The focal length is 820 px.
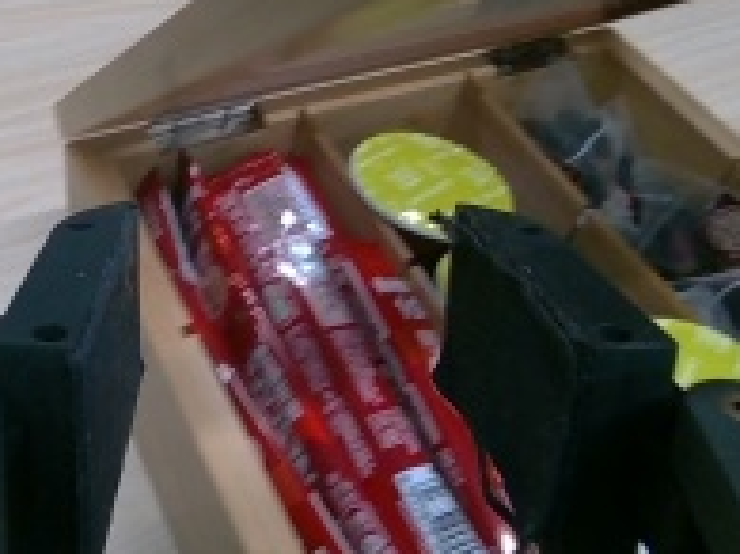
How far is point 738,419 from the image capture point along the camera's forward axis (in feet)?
0.24

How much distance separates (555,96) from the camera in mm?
310

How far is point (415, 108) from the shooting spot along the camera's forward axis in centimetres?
30.1

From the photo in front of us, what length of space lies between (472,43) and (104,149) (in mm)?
136

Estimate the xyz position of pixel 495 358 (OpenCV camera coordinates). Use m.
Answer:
(0.013, 0.009, 0.092)

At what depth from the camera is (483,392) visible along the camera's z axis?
9.5cm

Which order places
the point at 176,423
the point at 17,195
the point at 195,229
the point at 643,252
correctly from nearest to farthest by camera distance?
the point at 176,423
the point at 195,229
the point at 643,252
the point at 17,195

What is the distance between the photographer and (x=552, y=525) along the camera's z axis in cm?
8.3

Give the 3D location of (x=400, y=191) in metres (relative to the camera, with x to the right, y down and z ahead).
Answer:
(0.009, -0.027, 0.260)

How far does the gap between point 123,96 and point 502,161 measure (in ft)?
0.48

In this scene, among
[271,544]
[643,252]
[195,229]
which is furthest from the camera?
[643,252]

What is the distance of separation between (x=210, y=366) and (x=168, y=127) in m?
0.09

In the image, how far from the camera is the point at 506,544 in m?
0.21

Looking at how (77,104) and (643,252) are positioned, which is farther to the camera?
(643,252)

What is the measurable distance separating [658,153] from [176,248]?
19.1cm

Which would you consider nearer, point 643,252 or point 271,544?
point 271,544

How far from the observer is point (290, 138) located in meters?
0.28

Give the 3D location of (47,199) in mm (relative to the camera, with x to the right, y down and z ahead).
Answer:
(-134, -32, 325)

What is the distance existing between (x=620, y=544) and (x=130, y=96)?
0.531ft

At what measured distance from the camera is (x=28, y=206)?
1.048 ft

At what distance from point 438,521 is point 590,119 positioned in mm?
165

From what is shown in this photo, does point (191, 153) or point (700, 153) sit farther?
point (700, 153)

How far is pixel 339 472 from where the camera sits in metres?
0.21
